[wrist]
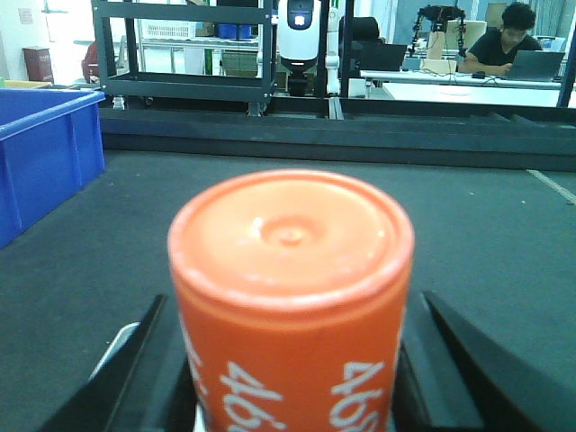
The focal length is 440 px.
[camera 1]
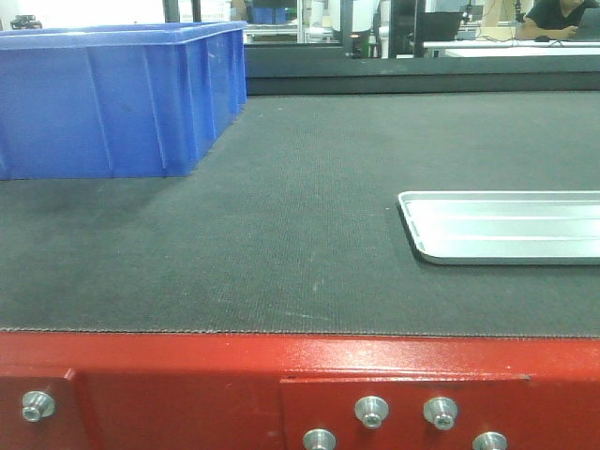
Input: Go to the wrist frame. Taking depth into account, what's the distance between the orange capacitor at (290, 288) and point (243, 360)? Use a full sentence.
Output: Going straight from the orange capacitor at (290, 288) to point (243, 360) covers 1.5 cm.
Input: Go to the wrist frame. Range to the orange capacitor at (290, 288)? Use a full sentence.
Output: From the lens, the orange capacitor at (290, 288) is about 7.2 cm away.
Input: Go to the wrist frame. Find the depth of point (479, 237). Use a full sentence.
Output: The estimated depth of point (479, 237) from the camera is 75.4 cm.
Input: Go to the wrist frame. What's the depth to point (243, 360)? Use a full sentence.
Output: Measured from the camera, point (243, 360) is 7.5 cm away.
